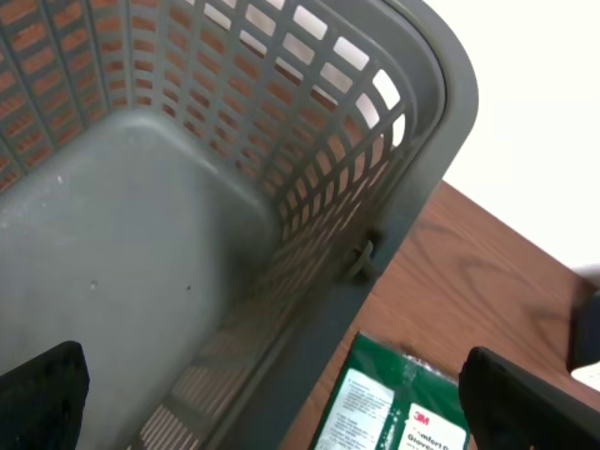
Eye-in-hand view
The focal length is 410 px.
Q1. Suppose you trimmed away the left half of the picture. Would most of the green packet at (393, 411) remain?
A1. yes

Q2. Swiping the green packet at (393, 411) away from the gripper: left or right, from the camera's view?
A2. right

